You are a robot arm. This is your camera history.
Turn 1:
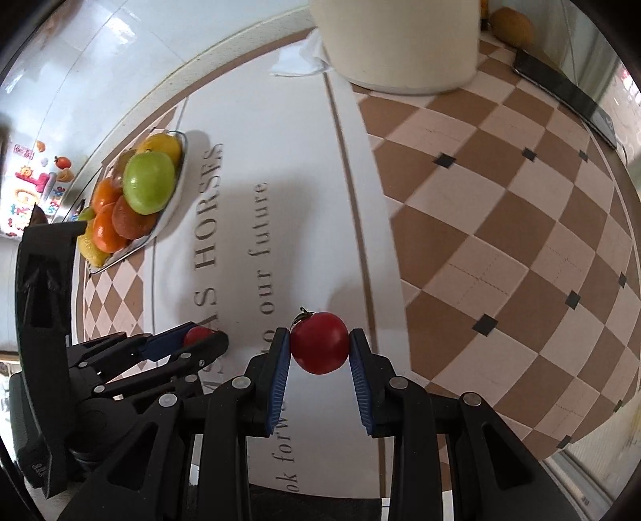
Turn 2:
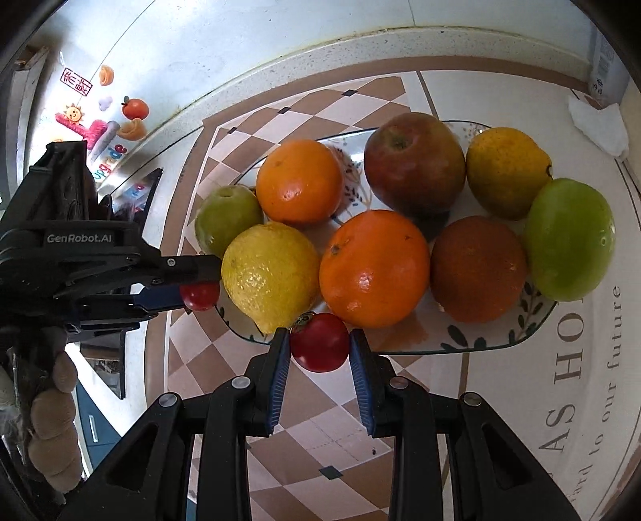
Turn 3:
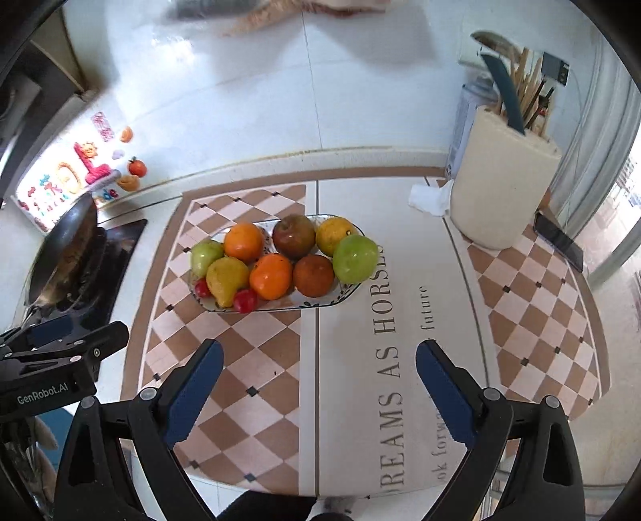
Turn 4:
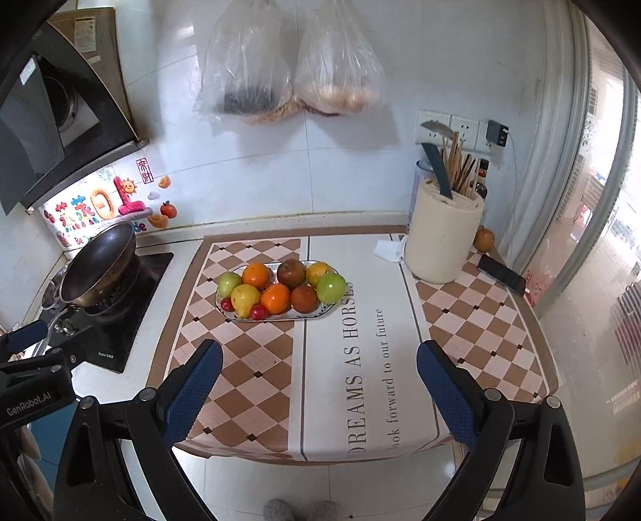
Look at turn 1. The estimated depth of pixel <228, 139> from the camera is 0.23 metres.
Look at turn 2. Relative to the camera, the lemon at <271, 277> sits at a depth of 0.13 metres.
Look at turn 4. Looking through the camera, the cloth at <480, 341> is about 0.42 metres away.
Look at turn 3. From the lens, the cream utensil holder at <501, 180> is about 0.25 metres away.
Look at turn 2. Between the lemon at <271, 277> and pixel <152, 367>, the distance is 0.25 metres.
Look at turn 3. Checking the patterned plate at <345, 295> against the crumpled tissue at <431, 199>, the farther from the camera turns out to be the crumpled tissue.
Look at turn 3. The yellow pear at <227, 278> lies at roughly 0.30 metres from the camera.
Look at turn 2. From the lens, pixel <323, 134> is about 0.22 metres away.
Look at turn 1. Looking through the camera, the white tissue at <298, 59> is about 0.21 metres away.
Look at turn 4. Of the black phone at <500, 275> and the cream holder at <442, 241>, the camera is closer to the cream holder.
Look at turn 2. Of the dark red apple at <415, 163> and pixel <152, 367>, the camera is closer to the dark red apple at <415, 163>.
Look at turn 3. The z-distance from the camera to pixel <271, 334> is 0.32 metres.
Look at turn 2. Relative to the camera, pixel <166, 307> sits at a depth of 0.15 metres.
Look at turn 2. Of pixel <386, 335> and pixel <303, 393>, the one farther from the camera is pixel <303, 393>.
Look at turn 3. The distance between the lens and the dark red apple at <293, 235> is 0.33 metres.
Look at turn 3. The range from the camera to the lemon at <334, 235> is 0.32 metres.
